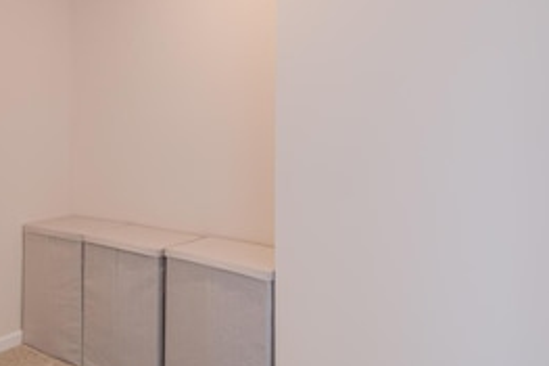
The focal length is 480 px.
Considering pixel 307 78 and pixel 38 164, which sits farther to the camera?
pixel 38 164

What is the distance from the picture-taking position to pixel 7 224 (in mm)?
2442

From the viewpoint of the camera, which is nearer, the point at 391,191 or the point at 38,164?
the point at 391,191

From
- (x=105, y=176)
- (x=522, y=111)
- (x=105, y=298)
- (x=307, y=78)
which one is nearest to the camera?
(x=522, y=111)

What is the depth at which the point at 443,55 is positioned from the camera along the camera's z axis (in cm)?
148

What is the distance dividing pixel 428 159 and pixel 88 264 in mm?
1658

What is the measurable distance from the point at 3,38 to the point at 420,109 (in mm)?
2113

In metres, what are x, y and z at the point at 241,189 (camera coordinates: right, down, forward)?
(-0.19, 0.02, 2.29)

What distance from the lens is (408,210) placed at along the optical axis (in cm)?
157

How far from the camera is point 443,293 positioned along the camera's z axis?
1.54 m

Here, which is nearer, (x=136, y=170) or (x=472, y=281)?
(x=472, y=281)

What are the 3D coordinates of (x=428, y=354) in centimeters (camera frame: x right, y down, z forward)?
(43, 49, 158)

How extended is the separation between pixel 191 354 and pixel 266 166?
0.86 metres

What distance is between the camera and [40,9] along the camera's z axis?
8.24ft

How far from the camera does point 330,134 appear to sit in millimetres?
1661

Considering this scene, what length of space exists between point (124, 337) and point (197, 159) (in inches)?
35.6

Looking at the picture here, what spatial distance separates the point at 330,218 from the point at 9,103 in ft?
6.08

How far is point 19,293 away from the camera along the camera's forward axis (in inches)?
100

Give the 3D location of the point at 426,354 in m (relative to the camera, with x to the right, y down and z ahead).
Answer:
(0.42, 0.49, 1.59)

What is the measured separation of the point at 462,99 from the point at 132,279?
1538 millimetres

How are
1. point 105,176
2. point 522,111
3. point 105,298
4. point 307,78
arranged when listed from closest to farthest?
point 522,111 → point 307,78 → point 105,298 → point 105,176

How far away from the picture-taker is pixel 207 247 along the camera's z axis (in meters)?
2.12

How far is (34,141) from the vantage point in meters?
2.56
